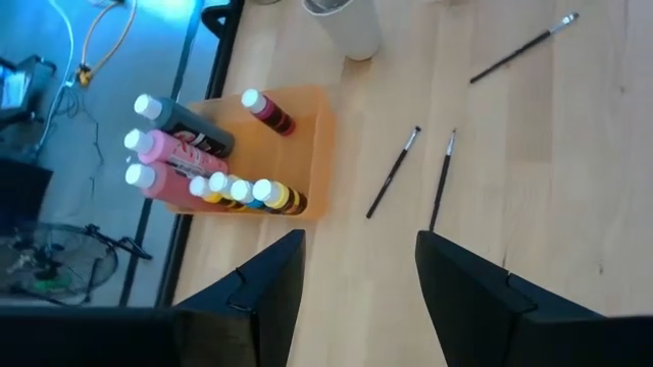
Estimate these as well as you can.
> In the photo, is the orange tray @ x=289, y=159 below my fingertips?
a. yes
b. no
b
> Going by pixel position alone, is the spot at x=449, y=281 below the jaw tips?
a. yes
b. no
a
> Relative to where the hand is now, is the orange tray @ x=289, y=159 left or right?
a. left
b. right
a
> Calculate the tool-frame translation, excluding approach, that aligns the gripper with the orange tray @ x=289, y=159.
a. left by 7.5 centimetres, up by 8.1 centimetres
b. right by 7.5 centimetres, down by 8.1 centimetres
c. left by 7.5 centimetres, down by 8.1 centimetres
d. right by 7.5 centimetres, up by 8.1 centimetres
c
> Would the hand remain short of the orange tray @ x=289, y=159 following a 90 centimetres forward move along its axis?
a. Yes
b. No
b
